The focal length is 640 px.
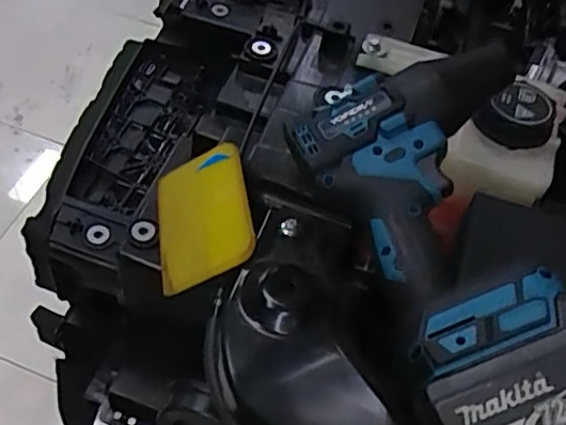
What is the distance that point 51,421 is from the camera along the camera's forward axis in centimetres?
131.1

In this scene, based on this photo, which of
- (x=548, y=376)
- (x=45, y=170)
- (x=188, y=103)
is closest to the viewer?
(x=548, y=376)

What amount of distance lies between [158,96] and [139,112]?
0.119 ft

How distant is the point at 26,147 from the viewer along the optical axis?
1757 mm

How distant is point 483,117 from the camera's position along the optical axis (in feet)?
1.62

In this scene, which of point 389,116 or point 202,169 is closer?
point 389,116

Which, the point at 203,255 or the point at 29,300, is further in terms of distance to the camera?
the point at 29,300

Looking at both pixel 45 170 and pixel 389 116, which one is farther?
pixel 45 170

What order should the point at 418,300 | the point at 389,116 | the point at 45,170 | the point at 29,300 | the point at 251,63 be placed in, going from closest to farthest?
the point at 418,300, the point at 389,116, the point at 251,63, the point at 29,300, the point at 45,170

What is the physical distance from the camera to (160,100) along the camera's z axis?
2.329ft

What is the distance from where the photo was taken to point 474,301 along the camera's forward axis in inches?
13.04

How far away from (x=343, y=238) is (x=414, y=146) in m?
0.07

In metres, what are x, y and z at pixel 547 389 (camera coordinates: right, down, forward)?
(0.121, 0.081, 0.301)

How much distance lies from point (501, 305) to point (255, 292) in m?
0.16

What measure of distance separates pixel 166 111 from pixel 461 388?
1.575 ft

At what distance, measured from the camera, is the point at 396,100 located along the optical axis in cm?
41.7

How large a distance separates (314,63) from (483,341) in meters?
0.35

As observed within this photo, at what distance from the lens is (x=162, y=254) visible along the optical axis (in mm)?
467

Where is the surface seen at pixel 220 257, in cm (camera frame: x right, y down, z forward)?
(-4.3, 3.1, 43.7)

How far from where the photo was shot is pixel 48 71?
1.99 meters

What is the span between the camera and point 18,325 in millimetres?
1370

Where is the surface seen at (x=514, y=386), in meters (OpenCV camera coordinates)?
(0.107, 0.081, 0.304)
